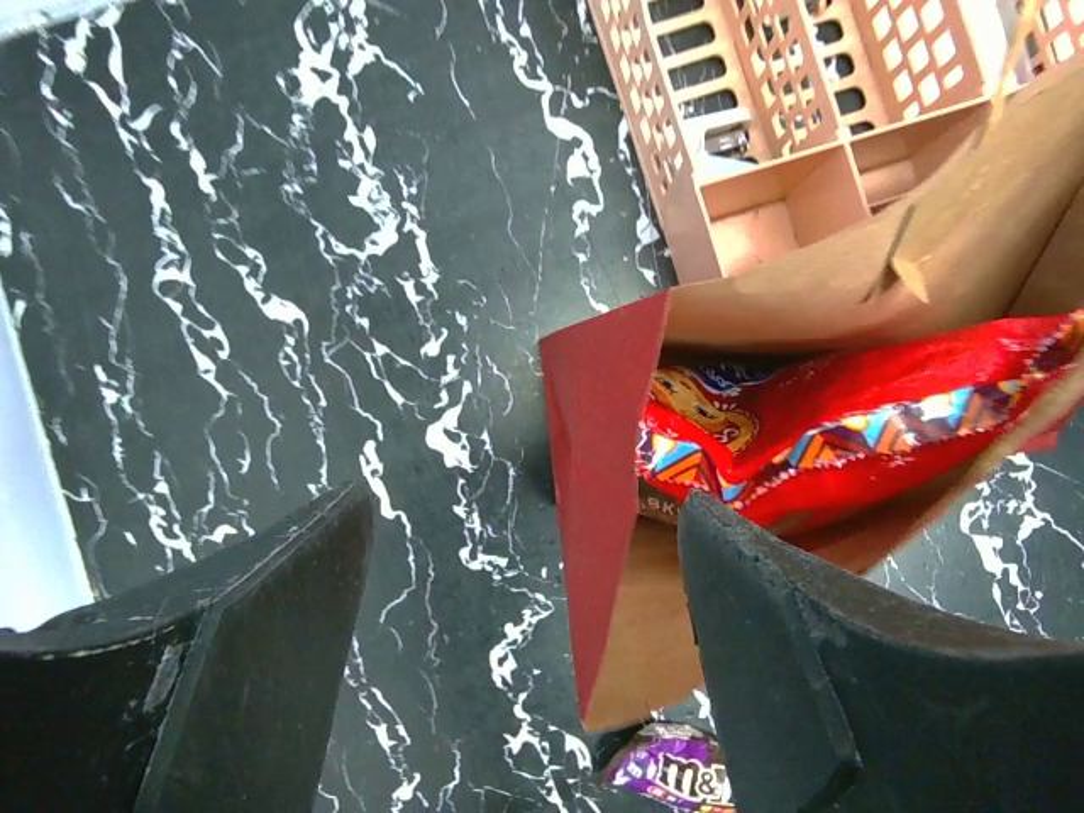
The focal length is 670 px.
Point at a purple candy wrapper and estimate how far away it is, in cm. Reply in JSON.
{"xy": [671, 763], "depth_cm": 41.4}
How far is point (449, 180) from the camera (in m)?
0.436
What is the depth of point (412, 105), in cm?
43.7
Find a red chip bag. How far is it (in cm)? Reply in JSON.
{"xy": [803, 444], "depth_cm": 22.7}
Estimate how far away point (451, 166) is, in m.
0.436
